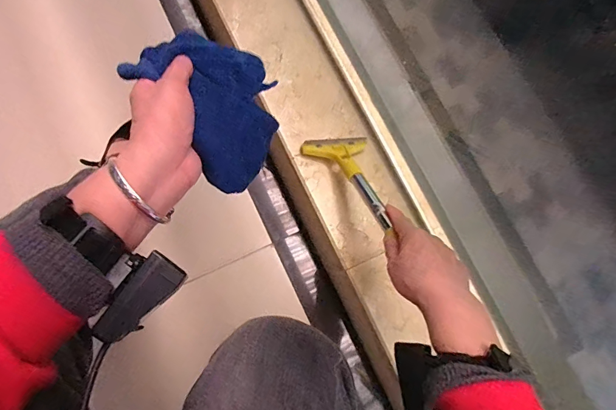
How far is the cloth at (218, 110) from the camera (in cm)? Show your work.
Opposite edges: (143, 48), (253, 179)
True size ≈ 15.8 cm
Size in pixels = √((253 − 143)² + (179 − 48)²) = 171 px
Focal length ≈ 380 px
Depth = focal length × true size / size in pixels = 380 × 15.8 / 171 = 35.1 cm
